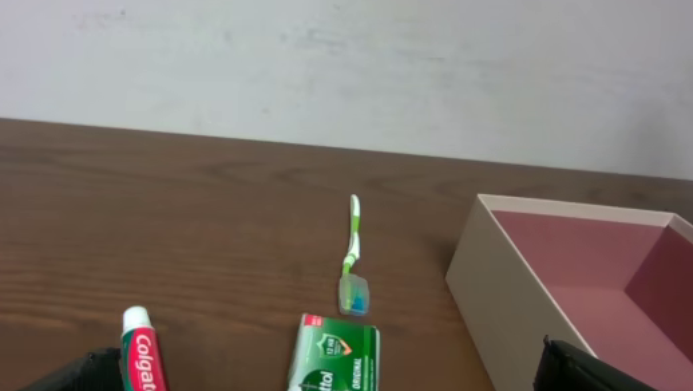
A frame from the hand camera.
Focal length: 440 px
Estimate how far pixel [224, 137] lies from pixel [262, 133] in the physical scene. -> 2.1 inches.
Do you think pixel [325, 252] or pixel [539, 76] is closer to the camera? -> Pixel [325, 252].
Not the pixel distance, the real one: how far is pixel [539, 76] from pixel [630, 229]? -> 11.7 inches.
